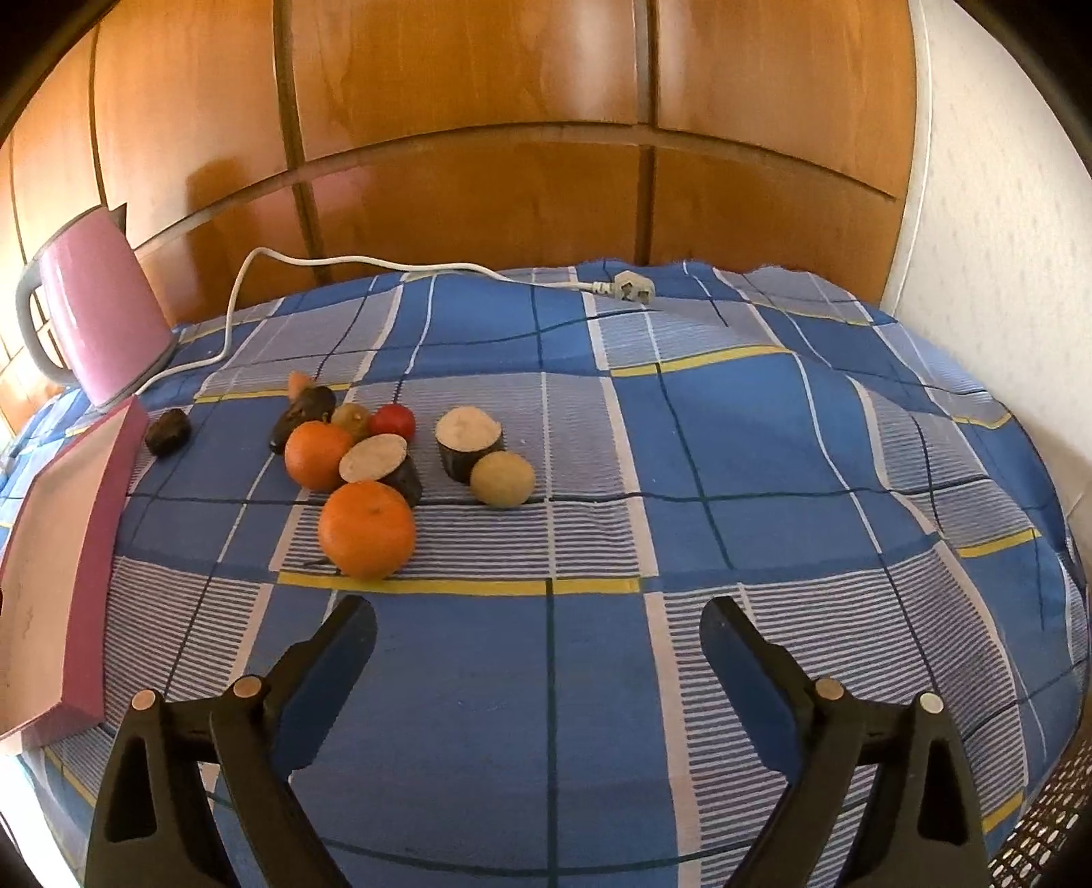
the tan round fruit at <502, 479> width (real)	29 millimetres
camera-to-large orange at <366, 522> distance	150 millimetres
the red fruit at <392, 417> distance from lens	214 millimetres
